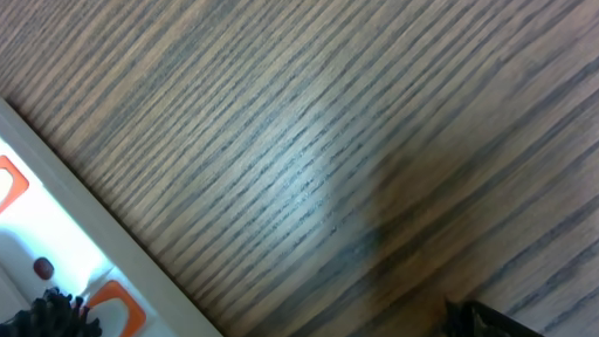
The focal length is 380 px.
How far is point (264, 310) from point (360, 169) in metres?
0.05

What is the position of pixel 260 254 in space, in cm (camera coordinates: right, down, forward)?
(-1.2, 2.7, 11.6)

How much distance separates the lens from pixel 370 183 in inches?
4.40

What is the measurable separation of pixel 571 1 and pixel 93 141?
0.15 meters

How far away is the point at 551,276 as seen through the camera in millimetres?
102

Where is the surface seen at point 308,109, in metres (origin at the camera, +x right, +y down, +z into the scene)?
(0.002, -0.018, 0.116)

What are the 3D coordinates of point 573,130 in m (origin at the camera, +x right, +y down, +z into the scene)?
(0.071, -0.010, 0.104)

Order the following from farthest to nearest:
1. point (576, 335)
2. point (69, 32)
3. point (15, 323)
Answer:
point (69, 32) → point (576, 335) → point (15, 323)

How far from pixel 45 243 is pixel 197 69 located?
7.0 centimetres

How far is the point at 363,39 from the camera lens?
0.376ft

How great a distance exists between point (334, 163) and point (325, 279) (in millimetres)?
34

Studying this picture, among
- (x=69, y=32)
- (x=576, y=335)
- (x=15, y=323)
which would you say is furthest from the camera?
(x=69, y=32)

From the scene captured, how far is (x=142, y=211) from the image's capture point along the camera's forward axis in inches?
4.89

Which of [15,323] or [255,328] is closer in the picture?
[15,323]

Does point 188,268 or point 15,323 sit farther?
point 188,268

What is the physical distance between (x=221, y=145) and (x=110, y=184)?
4.3 cm

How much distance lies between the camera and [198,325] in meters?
0.11

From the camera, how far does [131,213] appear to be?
0.409 feet

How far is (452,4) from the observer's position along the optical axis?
0.363 ft

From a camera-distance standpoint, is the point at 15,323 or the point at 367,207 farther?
the point at 367,207

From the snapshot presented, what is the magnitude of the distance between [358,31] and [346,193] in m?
0.05

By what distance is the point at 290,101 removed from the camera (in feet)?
0.38

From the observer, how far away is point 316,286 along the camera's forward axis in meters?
0.11
